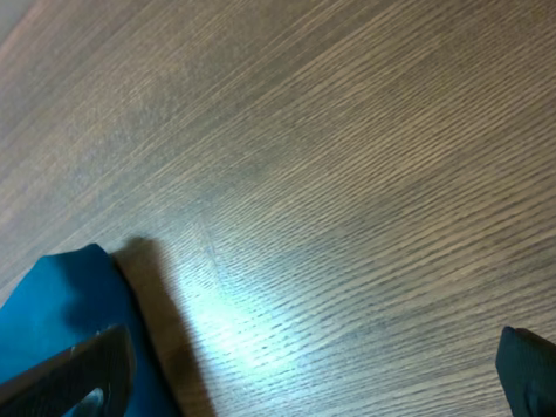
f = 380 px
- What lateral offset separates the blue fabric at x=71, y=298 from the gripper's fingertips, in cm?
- left: 14.5 cm
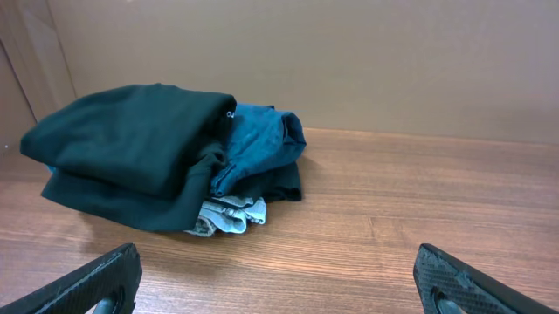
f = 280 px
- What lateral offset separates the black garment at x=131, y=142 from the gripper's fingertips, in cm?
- left: 16.1 cm
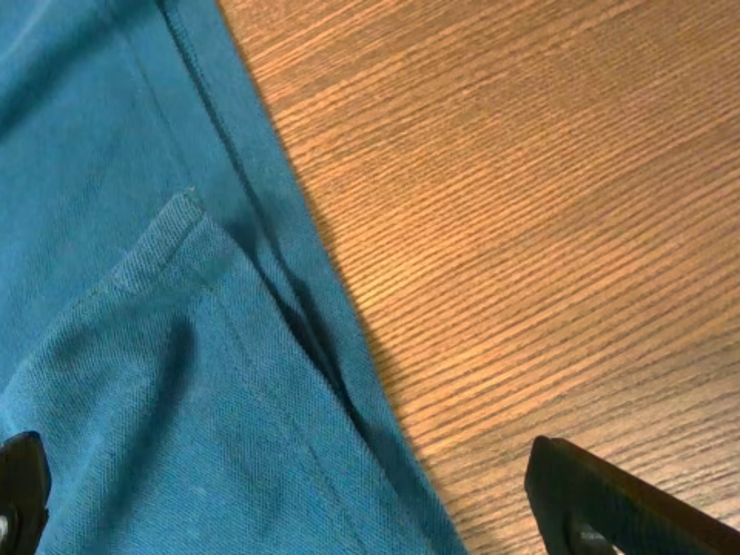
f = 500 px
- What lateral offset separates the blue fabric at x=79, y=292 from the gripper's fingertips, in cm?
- left: 8.8 cm
